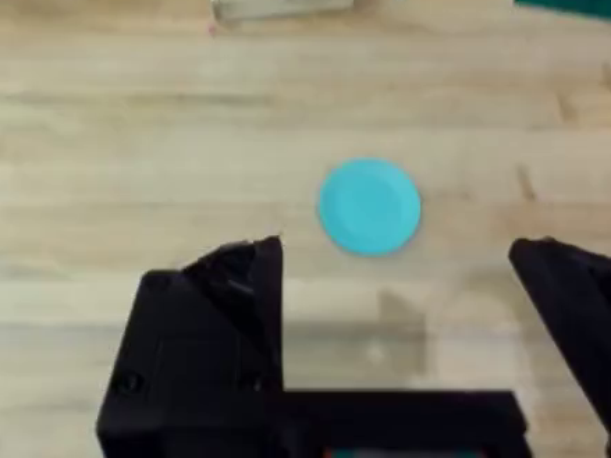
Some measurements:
**Looking at the picture, what's the actual width of the turquoise plate (centimetres)? Number only.**
11.5

**Estimate the camera's range to the turquoise plate. Measure in centimetres. Number only.**
57.7

